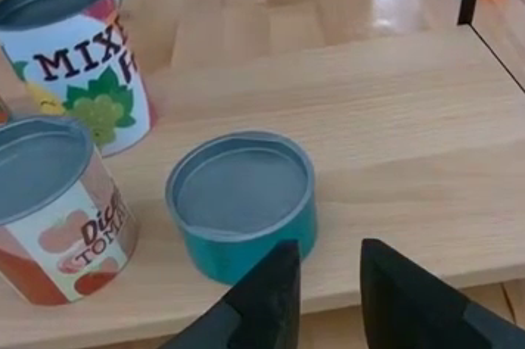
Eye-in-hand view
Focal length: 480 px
Q: If a vertical crop line were drawn between the teal tuna can located at [242, 205] and the mixed-fruit can located at [80, 67], which side, left or right, should you keep to retain the mixed-fruit can located at [80, 67]?
A. left
B. right
A: A
Q: If the teal tuna can located at [242, 205] were pushed directly away from the diced-tomato can located at [36, 212], would it move to the left or right in the image?
A. right
B. left
A: A
Q: After giving the photo a quarter turn to the left, is the gripper above or below the mixed-fruit can located at [80, 67]?
A. above
B. below
A: A
